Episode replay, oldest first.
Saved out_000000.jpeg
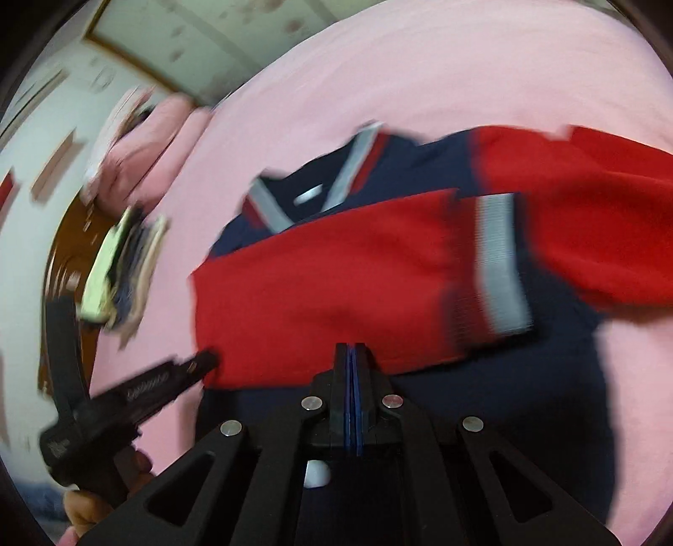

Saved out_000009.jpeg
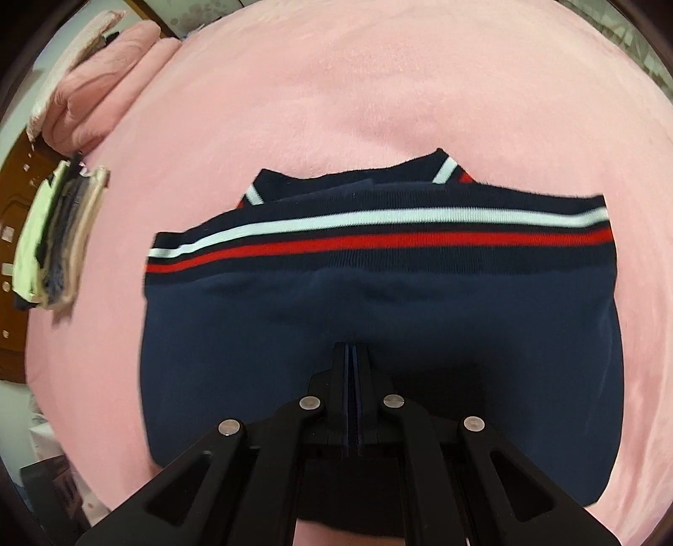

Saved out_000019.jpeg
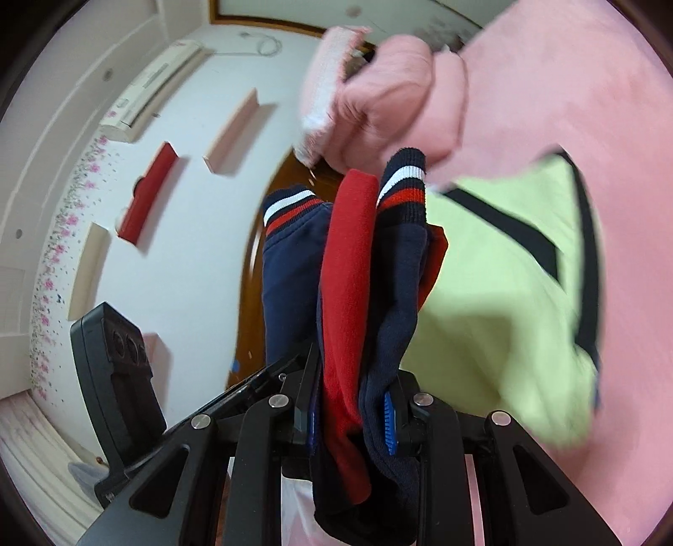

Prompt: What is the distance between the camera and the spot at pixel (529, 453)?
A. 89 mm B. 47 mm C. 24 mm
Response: B.

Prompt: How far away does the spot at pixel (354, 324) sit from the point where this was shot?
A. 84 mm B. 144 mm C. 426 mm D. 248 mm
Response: A.

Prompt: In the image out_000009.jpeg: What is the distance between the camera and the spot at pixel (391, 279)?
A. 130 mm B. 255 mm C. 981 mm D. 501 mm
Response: A.

